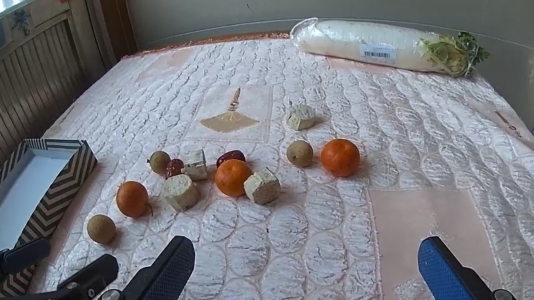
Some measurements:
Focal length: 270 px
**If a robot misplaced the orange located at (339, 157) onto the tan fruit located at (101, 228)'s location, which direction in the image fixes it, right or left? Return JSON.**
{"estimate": "right"}

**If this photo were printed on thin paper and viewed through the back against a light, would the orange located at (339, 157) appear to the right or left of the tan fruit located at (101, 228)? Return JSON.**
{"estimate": "left"}

